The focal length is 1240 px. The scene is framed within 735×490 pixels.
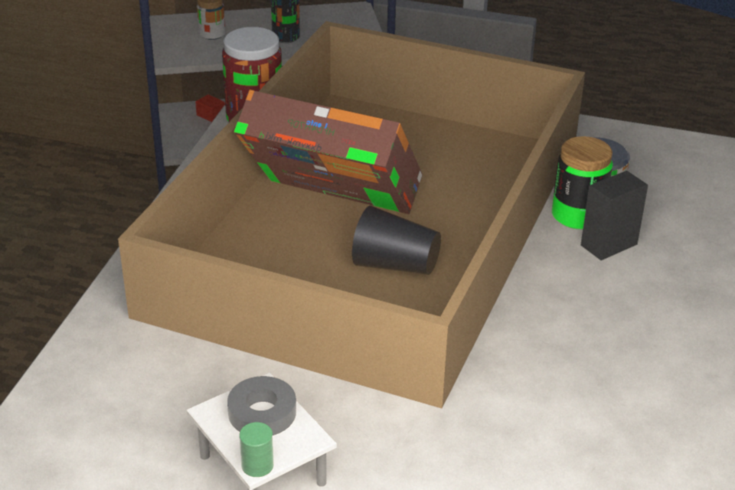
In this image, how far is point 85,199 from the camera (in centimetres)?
326.3

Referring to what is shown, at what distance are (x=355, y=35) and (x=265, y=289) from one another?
0.602 meters

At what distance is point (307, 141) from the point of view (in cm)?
155.4

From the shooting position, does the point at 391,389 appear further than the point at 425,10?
No

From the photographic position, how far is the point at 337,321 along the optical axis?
1.369 meters

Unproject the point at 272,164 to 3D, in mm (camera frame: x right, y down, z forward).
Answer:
(-126, -108, 1658)

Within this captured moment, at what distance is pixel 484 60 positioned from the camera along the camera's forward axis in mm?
1795

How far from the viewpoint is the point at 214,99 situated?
308.8 centimetres

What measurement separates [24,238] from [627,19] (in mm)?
2145

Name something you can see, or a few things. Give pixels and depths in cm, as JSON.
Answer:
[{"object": "cup", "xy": [394, 243], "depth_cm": 152.4}, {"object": "box", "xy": [330, 151], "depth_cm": 154.3}]

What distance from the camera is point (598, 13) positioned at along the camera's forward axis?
4184 mm

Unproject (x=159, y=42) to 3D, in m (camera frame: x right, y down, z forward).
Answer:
(-0.485, -0.472, 2.896)

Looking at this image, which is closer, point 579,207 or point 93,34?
point 579,207

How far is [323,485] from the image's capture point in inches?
50.70

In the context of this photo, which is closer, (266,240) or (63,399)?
(63,399)

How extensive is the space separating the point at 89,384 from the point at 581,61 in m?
2.791

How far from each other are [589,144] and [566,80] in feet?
0.558

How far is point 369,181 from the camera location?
1594 mm
